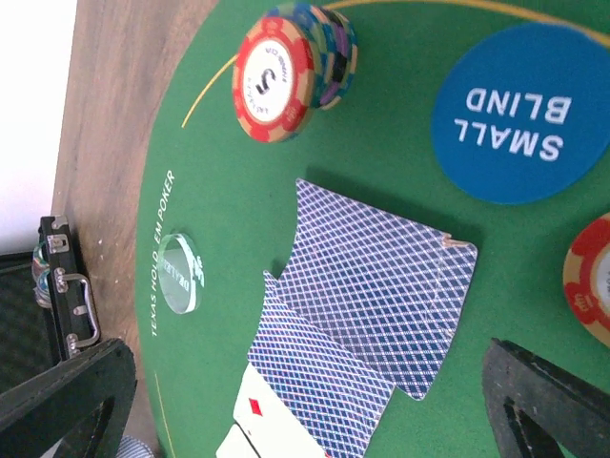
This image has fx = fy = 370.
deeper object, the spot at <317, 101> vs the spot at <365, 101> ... the spot at <365, 101>
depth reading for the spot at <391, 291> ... 14.1 cm
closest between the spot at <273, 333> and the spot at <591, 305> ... the spot at <591, 305>
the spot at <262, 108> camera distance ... 12.8 cm
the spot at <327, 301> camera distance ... 16.5 cm
